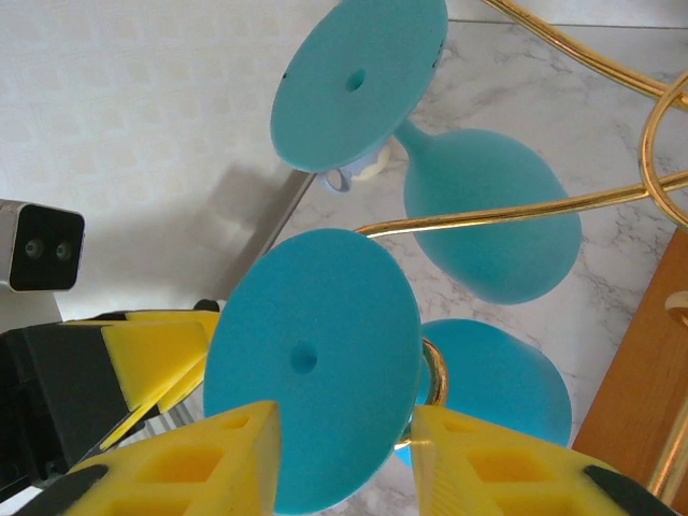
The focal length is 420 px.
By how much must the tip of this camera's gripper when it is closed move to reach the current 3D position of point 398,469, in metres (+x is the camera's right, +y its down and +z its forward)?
(0.055, 0.177, 0.339)

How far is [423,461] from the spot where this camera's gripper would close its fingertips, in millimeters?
19

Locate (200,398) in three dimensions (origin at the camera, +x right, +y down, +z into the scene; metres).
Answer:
(-0.223, 0.213, 0.656)

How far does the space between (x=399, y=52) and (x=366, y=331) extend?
3.55 inches

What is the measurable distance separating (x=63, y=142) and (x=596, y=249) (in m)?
0.596

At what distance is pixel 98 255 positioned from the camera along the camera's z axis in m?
0.578

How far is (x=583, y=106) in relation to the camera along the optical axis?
454mm

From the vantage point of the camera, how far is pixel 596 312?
379 millimetres

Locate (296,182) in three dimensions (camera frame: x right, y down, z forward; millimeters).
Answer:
(-84, -140, 748)

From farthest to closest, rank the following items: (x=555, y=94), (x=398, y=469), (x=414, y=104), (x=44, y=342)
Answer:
(x=555, y=94), (x=398, y=469), (x=44, y=342), (x=414, y=104)

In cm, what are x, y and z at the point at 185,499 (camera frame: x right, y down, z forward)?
(-2.2, 3.3, 5.8)

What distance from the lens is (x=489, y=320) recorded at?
1.419ft

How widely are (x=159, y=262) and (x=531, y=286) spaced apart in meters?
0.568

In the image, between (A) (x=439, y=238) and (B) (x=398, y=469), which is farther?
(B) (x=398, y=469)

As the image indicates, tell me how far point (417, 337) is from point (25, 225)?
0.638 ft

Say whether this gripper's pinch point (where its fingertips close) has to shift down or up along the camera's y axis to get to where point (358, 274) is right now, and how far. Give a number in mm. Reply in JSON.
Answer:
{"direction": "up", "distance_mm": 33}

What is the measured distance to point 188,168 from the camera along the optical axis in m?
0.613

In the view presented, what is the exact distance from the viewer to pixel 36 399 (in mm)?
172

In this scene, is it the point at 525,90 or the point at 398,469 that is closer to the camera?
the point at 398,469

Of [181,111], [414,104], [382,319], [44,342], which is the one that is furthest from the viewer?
[181,111]

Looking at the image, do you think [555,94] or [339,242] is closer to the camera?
[339,242]

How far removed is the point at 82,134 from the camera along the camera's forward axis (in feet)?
1.668

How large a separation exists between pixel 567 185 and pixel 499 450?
43.2 cm

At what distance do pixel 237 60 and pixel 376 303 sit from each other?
596mm

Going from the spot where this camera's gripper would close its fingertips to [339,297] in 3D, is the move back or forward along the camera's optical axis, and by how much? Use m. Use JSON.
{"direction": "forward", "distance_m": 0.018}

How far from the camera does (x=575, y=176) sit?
432mm

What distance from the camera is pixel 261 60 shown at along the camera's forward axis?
0.619m
